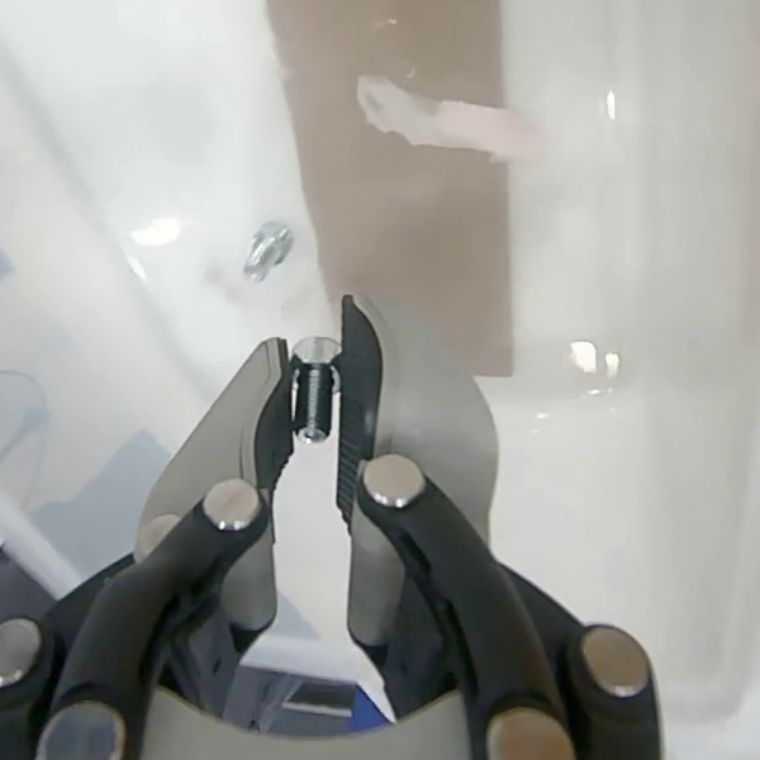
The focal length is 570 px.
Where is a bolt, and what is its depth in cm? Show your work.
Position in the image: (310, 403)
Edges: (307, 441), (316, 337)
Span in pixels = √((316 − 307)² + (441 − 337)²) = 104 px
True span ≈ 2.2 cm
Distance from the camera = focal length × true span / span in pixels = 570 × 2.2 / 104 = 12.1 cm
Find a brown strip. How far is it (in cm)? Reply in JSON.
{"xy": [384, 14], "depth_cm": 14.2}
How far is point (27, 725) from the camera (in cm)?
6.2
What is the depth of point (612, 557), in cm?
26.9
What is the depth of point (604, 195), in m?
0.16
